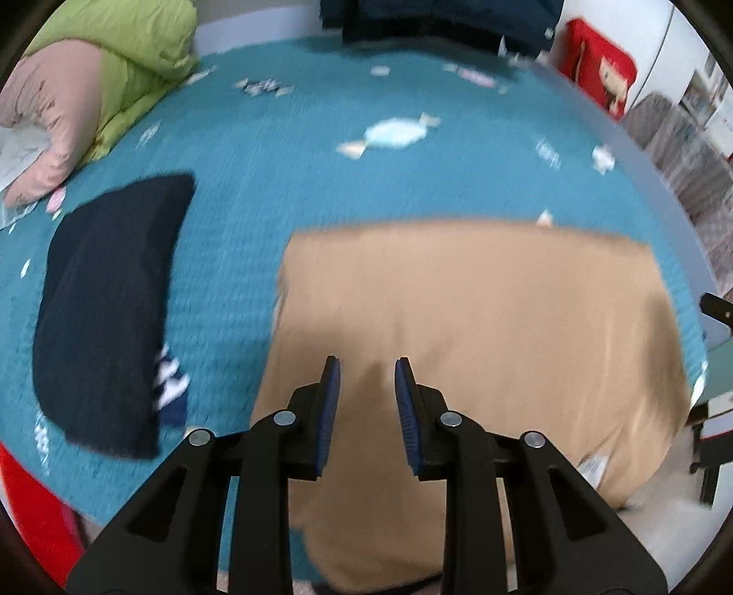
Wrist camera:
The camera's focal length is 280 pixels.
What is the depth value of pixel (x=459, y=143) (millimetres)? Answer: 354
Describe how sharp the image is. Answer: Somewhat soft and blurry
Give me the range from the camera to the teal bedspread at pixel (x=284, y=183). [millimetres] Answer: 294
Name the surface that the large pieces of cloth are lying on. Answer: A bed with a patterned teal cover
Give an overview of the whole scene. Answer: Two black gripper fingers reach over a bed with a patterned teal cover. A large tan cloth is spread out beneath them and hangs over the near edge, with a dark folded cloth or cushion to its left. Green and pink bedding sits at the upper left, more dark fabric lies at the far edge, and a red item with a cartoon-like figure is at the upper right.
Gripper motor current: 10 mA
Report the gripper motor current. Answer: 10 mA
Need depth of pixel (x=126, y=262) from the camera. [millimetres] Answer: 188
